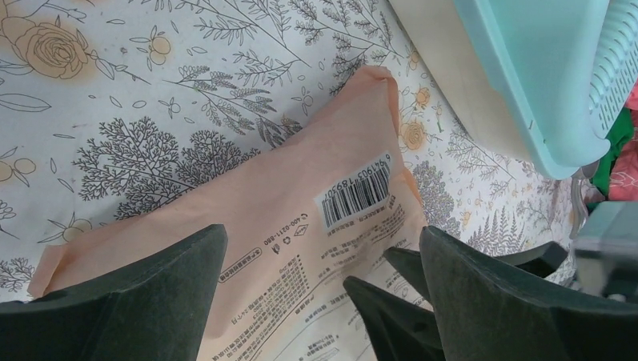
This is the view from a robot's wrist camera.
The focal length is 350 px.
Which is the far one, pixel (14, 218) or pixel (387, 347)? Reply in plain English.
That's pixel (387, 347).
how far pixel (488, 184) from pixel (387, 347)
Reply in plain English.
The distance is about 287 mm.
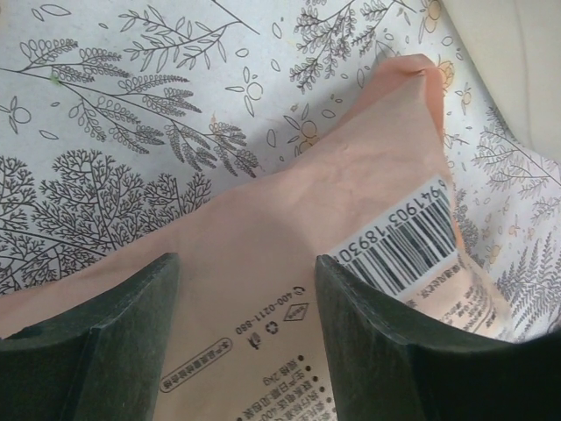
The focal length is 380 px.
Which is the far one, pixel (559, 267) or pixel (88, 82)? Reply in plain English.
That's pixel (559, 267).
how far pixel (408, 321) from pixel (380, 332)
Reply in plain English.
The distance is about 10 mm.
